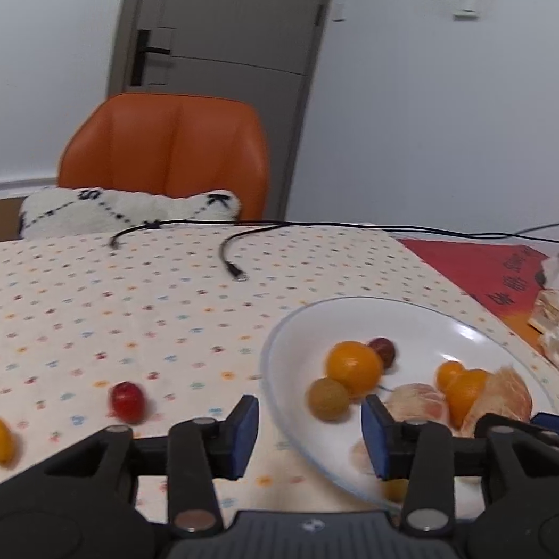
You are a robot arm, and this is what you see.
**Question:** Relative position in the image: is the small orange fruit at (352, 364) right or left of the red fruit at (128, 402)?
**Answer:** right

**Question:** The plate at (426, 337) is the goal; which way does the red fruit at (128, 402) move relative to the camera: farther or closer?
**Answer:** farther

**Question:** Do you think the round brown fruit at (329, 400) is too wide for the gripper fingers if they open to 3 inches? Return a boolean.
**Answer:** false

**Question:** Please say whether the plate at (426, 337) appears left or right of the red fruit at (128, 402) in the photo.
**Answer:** right

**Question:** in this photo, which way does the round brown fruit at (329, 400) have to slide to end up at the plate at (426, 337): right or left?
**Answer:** right

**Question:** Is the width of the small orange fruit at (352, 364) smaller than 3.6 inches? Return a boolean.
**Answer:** true

